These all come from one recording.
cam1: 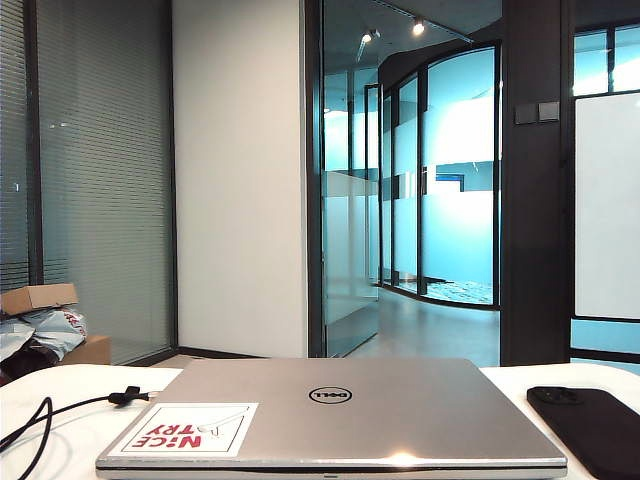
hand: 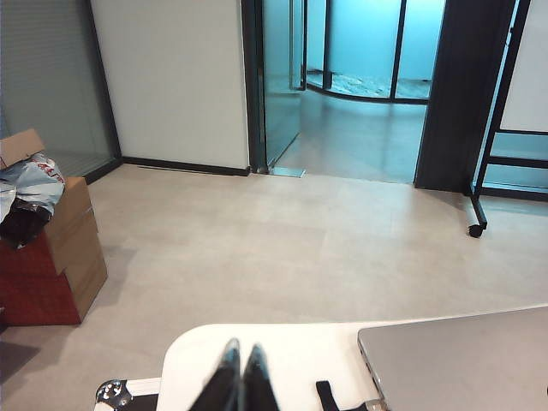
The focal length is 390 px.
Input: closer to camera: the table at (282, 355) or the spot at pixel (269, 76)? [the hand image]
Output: That's the table at (282, 355).
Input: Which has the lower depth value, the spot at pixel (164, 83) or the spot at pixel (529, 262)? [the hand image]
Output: The nearer one is the spot at pixel (529, 262).
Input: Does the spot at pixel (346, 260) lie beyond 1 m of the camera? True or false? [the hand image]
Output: True.
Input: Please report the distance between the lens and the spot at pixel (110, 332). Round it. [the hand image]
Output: 1.4 m.
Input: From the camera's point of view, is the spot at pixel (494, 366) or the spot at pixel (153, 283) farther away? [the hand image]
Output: Looks like the spot at pixel (153, 283).
